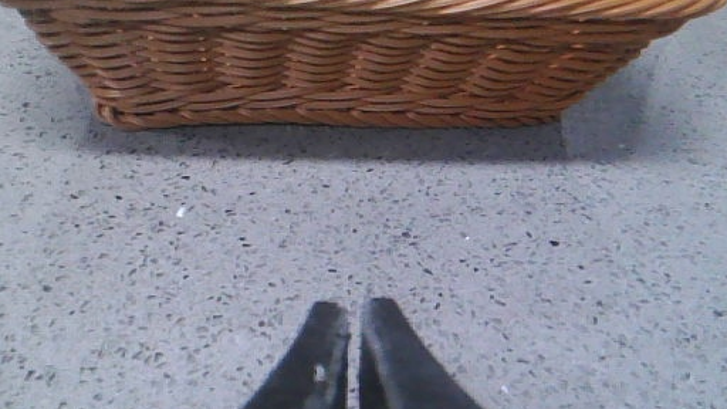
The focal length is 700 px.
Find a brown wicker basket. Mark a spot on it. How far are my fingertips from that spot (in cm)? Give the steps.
Where the fingertips would meet: at (350, 383), depth ≈ 11.6 cm
Brown wicker basket: at (179, 36), depth ≈ 21.0 cm
Ahead = object depth − fingertip depth = 21.0 − 11.6 = 9.4 cm
Right of the fingertips ≈ -5.2 cm
Down from the fingertips ≈ -7.7 cm
Distance = √(ahead² + right² + down²) = √(9.4² + (-5.2)² + (-7.7)²) = 13.2 cm
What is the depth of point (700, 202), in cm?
23.7
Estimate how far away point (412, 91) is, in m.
0.241
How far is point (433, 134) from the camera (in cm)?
26.3
